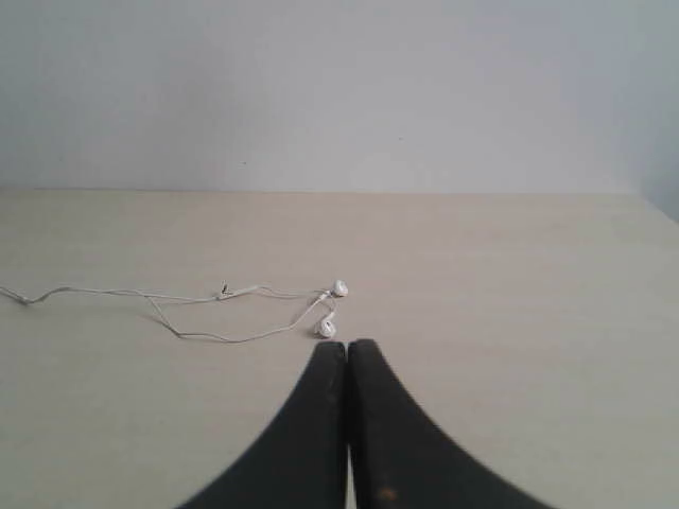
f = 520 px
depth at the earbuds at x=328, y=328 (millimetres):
456
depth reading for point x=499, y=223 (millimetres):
655
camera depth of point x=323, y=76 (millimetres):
654
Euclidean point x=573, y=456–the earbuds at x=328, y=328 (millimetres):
206
